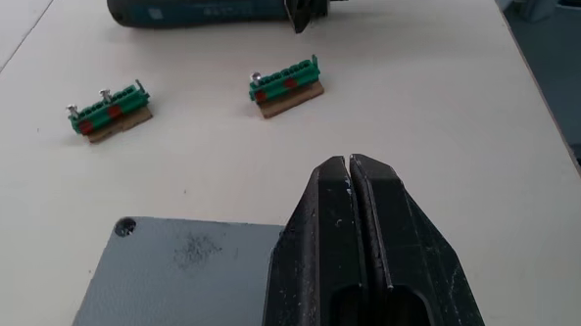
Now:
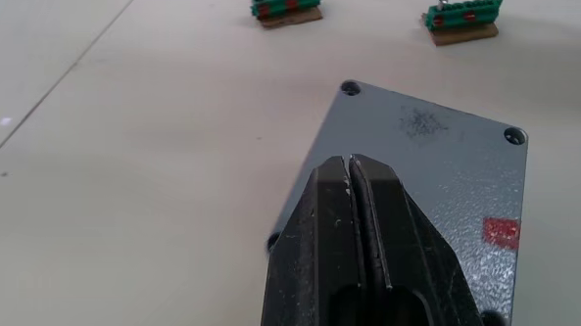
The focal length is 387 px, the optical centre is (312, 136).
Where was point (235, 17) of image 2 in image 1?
[61, 136]
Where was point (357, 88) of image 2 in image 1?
[132, 225]
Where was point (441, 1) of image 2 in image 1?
[255, 78]
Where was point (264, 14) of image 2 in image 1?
[87, 130]
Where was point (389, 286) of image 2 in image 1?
on the gripper
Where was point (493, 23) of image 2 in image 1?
[318, 82]
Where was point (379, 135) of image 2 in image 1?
[150, 277]
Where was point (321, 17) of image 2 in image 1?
[151, 115]
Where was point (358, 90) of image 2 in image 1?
[132, 228]
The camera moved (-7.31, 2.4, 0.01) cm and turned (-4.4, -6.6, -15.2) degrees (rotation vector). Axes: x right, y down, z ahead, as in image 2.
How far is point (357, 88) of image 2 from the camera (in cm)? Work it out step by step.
Match in image 1: (132, 225)
Lens distortion: small
With the camera's turn undone = (132, 225) rotated by (4.4, 6.6, 15.2) degrees = (173, 150)
Shift in x = 173 - 357 = -184 px
Pixels from centre = 173 - 312 = -139 px
Depth = (focal length * move right - pixels from centre * move ahead) / shift = (387 * (-7.31) - (-139) * 0.01) / (-184) = (-2828.97 - (-1.39)) / (-184) = -2827.58 / (-184) = 15.4 cm
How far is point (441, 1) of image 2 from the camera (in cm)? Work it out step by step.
Match in image 1: (255, 78)
Lens distortion: small
With the camera's turn undone = (255, 78) rotated by (4.4, 6.6, 15.2) degrees = (320, 41)
Shift in x = 320 - 441 = -121 px
Pixels from centre = 320 - 312 = 8 px
Depth = (focal length * move right - pixels from centre * move ahead) / shift = (387 * (-7.31) - 8 * 0.01) / (-121) = (-2828.97 - 0.08) / (-121) = -2829.05 / (-121) = 23.4 cm
